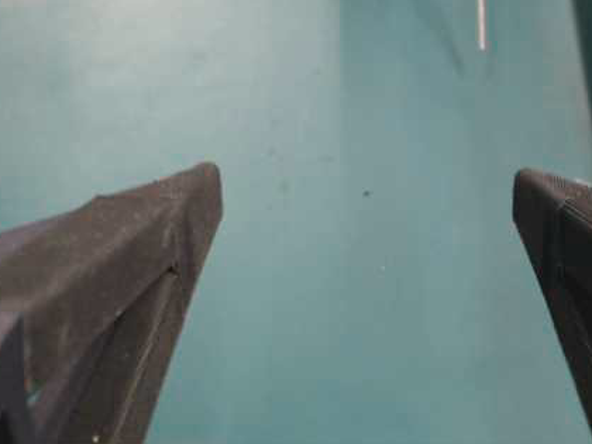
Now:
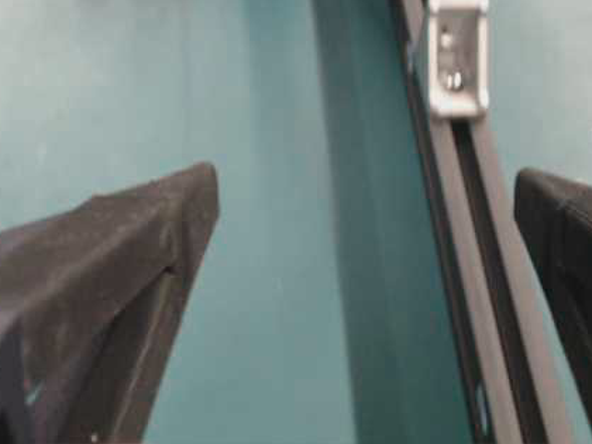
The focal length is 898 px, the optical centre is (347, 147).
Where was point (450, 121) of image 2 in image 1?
out of view
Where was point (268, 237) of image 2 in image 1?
hidden
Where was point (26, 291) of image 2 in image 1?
on the gripper
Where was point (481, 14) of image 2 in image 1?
out of view
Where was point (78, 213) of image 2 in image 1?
on the gripper
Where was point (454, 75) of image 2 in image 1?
out of view
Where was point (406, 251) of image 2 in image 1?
out of view
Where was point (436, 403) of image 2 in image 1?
out of view
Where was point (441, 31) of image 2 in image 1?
out of view
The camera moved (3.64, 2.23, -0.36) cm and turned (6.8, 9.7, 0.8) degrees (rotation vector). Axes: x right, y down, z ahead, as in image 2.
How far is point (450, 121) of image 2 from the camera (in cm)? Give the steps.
Same point in image 1: out of view, so can't triangulate
Depth ≈ 27.7 cm
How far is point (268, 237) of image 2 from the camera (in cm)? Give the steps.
Same point in image 1: hidden, so can't triangulate
Depth ≈ 28.4 cm
